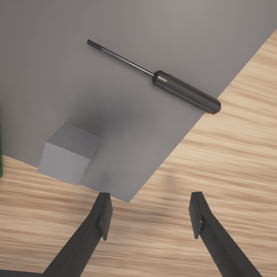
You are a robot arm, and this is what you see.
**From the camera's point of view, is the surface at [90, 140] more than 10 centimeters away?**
yes

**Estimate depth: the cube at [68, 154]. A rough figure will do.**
13 centimeters

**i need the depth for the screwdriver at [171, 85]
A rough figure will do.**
12 centimeters

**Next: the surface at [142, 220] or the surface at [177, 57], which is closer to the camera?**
the surface at [177, 57]

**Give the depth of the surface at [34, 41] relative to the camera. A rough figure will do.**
12 centimeters

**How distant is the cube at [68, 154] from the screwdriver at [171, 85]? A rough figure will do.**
9 centimeters

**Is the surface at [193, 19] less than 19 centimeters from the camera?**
yes

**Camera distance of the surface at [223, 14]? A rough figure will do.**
10 centimeters

